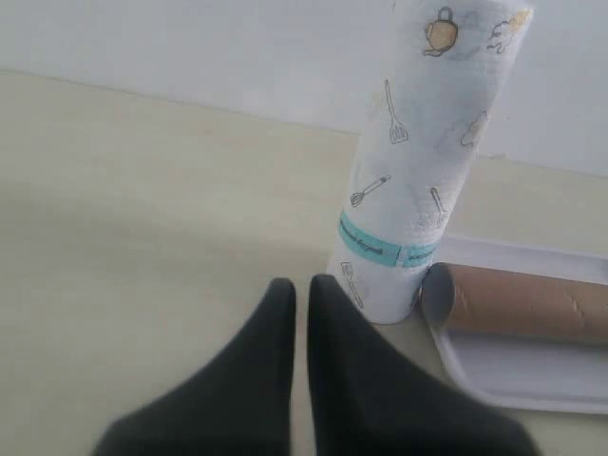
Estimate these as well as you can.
Input: Is point [314, 67] nearer than 11 in to the camera or not? Return a boolean.
Output: false
Input: Need the closer of the paper towel roll at [427, 161] and the brown cardboard tube at [522, 304] to the camera.
Output: The paper towel roll is closest.
Input: The white tray at [513, 375] is less than 30 in from camera, true? Return a boolean.
Output: true
Input: The brown cardboard tube at [522, 304] from the white tray at [513, 375], distance?
Output: They're about 2.1 in apart.
